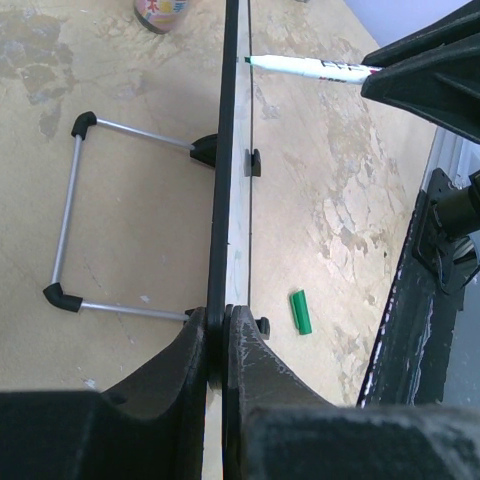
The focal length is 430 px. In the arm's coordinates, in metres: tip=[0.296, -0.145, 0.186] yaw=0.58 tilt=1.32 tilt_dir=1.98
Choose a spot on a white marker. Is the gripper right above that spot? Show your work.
White marker: at (340, 72)
Going straight down, the gripper lands at: (86, 377)
Error right in the image ~ 0.060 m
Error up in the image ~ 0.140 m
Image right, in the arm's axes = (cos(yaw), sin(yaw)) = (cos(0.58), sin(0.58)) = (0.836, 0.548)
Image up, in the arm's axes = (-sin(yaw), cos(yaw)) = (-0.548, 0.836)
Move = error right * image right + error up * image up = 0.060 * (0.836, 0.548) + 0.140 * (-0.548, 0.836) = (-0.027, 0.150) m
Target = tip + move = (0.296, -0.145) + (-0.027, 0.150) = (0.269, 0.005) m
Distance to move = sqrt((-0.027)**2 + 0.150**2) = 0.152 m
Lined up (within 0.02 m)? 0.152 >= 0.02, so no
